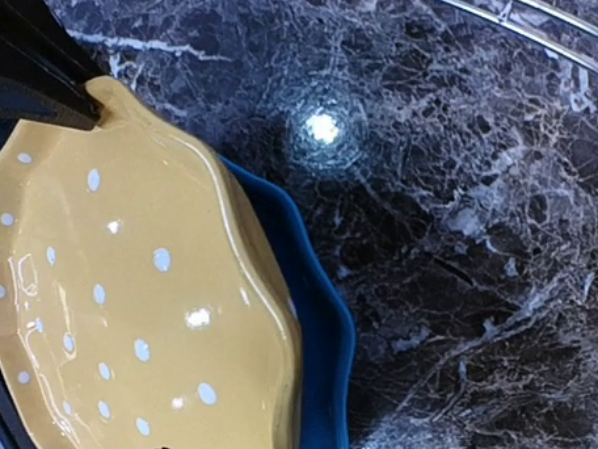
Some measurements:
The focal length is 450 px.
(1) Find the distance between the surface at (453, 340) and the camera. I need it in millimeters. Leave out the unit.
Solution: 157
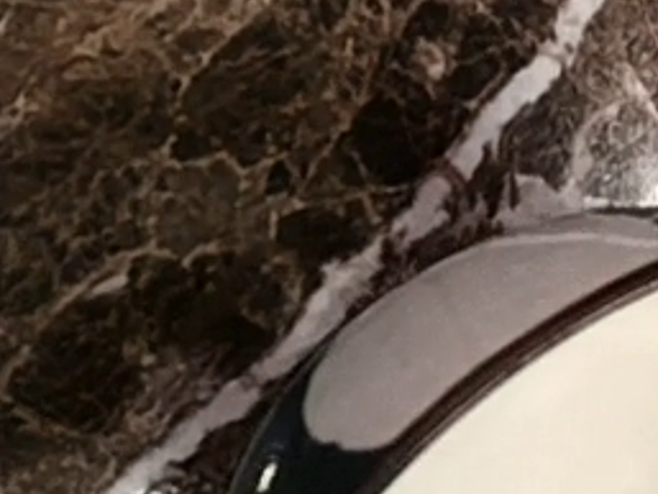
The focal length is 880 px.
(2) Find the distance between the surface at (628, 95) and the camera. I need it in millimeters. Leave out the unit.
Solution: 139
